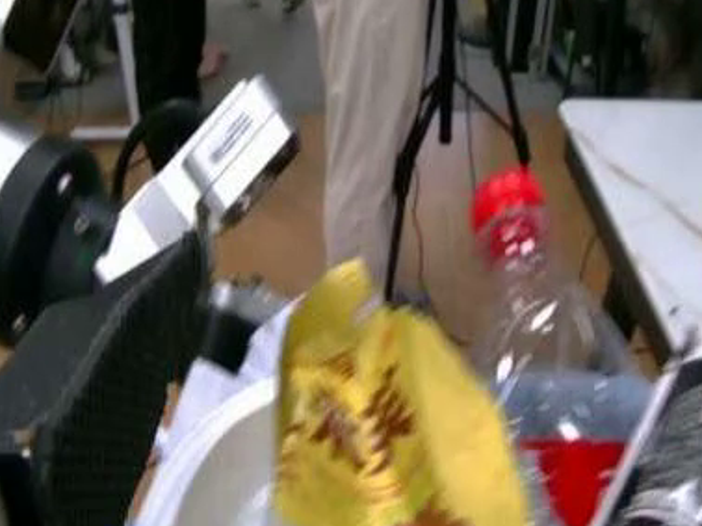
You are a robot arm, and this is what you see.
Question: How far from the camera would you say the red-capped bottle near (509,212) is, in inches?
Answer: 8.5 inches from the camera.

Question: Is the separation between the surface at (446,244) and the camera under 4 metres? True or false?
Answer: true

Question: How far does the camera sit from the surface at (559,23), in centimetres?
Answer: Roughly 297.6 centimetres.

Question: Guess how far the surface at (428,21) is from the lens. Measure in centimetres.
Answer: Estimated at 122.5 centimetres.

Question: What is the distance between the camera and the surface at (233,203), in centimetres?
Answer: 23.2 centimetres, roughly.

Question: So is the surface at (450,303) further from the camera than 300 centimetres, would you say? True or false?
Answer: false

